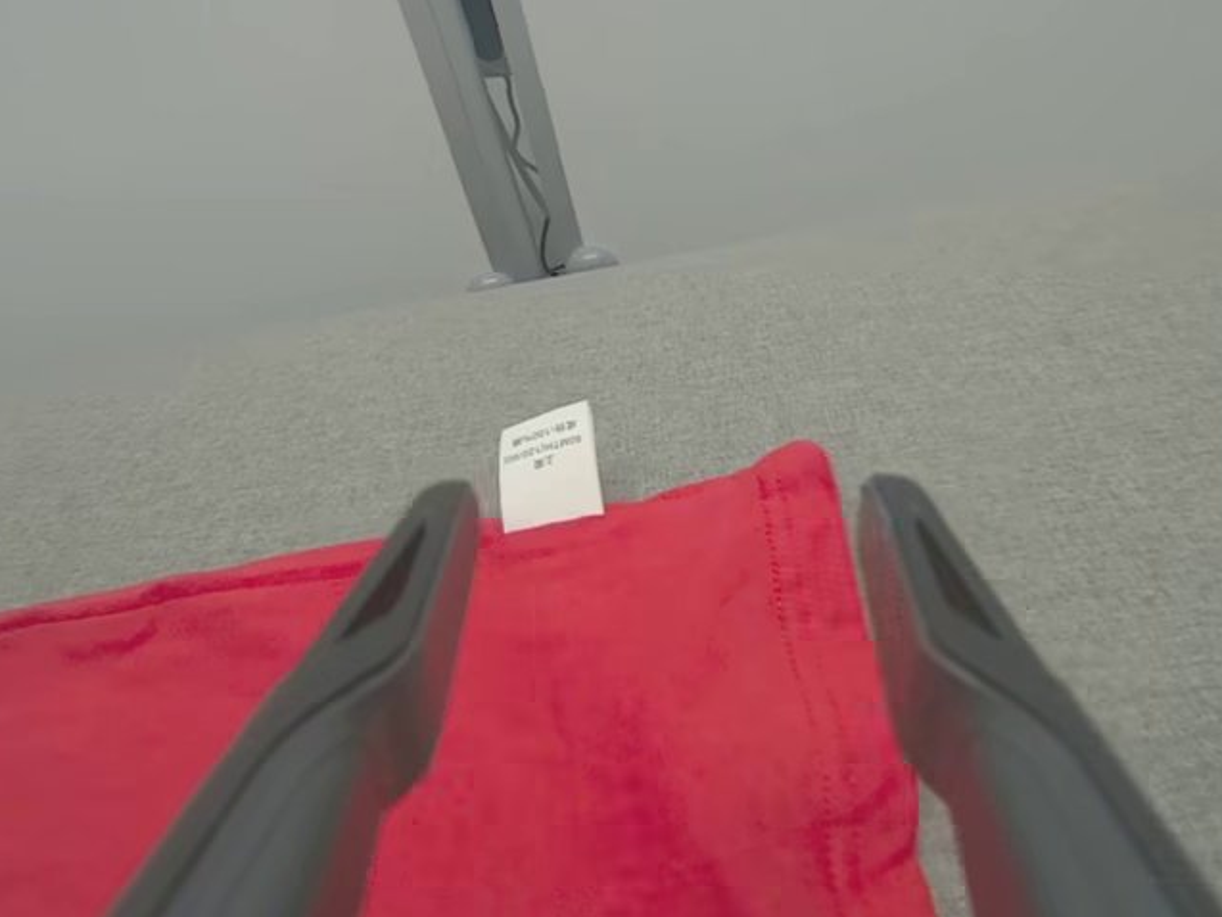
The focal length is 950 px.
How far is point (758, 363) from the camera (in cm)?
29.7
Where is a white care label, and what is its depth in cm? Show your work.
Pixel: (543, 447)
Edge pixels: (499, 475), (596, 458)
Size in the image = sqrt((596 - 499)^2 + (475 - 458)^2) = 98 px
True size: about 2.5 cm
Distance = focal length * true size / size in the image = 950 * 2.5 / 98 = 24.2 cm
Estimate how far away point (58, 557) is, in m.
0.28
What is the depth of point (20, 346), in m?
0.70
